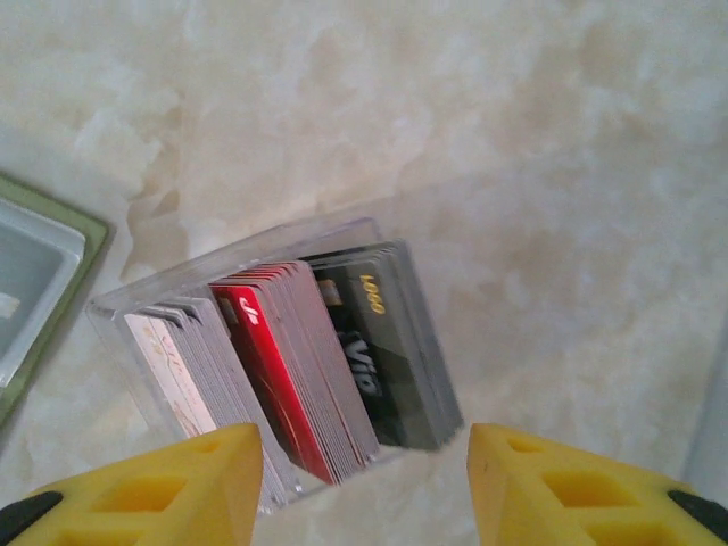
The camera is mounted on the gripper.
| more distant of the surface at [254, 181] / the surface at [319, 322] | the surface at [254, 181] |
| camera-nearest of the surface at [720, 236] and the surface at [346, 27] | the surface at [346, 27] |
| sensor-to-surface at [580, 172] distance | 28cm |
